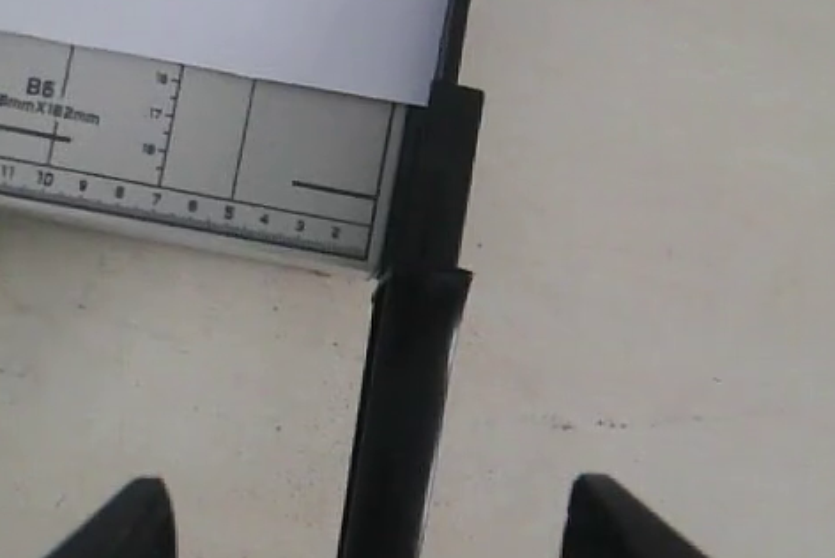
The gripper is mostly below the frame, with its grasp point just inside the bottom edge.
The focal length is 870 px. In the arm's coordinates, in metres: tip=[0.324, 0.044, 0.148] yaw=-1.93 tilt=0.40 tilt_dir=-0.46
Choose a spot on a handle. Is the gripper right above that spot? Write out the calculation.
Handle: pixel (395, 449)
Going straight down, the gripper lands at: (339, 425)
Offset right in the picture ≈ 0.010 m
Offset up in the picture ≈ 0.003 m
Picture right, in the arm's axes = (cos(yaw), sin(yaw)) = (cos(-1.93), sin(-1.93)) = (-0.352, -0.936)
Picture up, in the arm's axes = (-sin(yaw), cos(yaw)) = (0.936, -0.352)
Move = offset right * picture right + offset up * picture up = 0.010 * (-0.352, -0.936) + 0.003 * (0.936, -0.352) = (-0.001, -0.010) m
Goal = tip + move = (0.324, 0.044) + (-0.001, -0.010) = (0.323, 0.034) m
Length of the move = sqrt((-0.001)^2 + (-0.010)^2) = 0.010 m
Lined up (within 0.02 m)? 0.010 < 0.02, so yes
